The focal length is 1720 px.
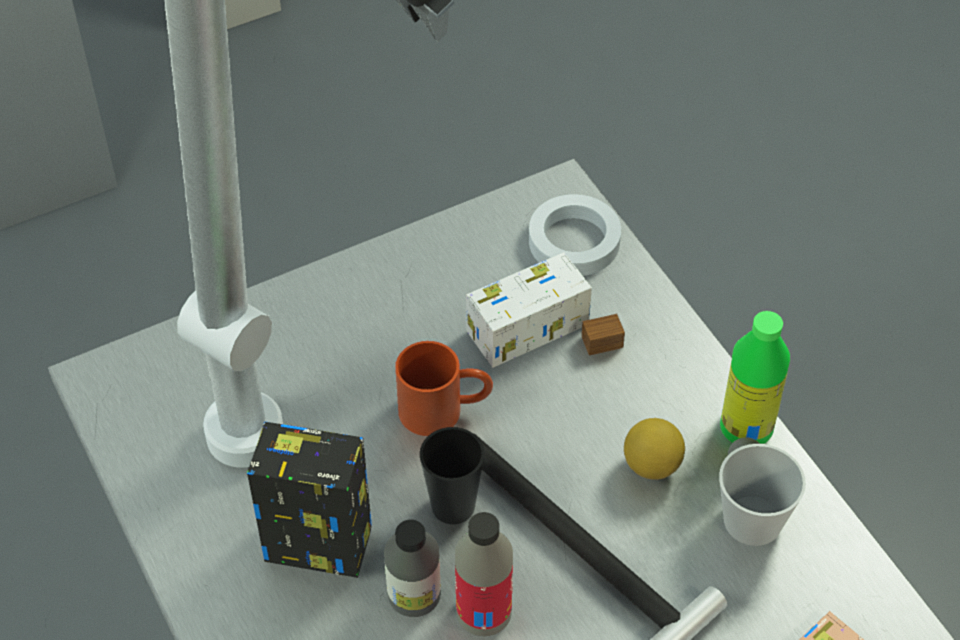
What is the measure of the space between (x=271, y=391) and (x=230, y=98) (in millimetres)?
505

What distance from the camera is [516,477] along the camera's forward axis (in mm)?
1845

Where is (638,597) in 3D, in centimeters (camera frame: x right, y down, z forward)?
(16.2, 28.4, 175.7)

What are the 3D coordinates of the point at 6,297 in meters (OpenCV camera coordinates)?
(-0.847, -0.040, 3.070)

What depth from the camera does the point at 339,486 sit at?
65.63 inches

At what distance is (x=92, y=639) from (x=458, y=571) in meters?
1.148

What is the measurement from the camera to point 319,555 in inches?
69.91

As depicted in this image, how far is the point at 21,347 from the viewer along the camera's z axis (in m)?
3.000

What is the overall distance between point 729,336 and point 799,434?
0.231 meters

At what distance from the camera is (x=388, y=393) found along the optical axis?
1.947 metres

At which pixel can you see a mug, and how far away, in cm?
(428, 374), 193.2 cm

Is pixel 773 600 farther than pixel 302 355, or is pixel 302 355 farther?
pixel 302 355

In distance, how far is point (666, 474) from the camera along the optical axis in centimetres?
184.1

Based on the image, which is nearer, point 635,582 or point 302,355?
point 635,582

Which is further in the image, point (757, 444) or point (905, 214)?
point (905, 214)

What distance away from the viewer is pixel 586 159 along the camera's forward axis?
10.757 ft

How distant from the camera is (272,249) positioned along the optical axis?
3.139m

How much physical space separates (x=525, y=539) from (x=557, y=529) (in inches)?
1.53
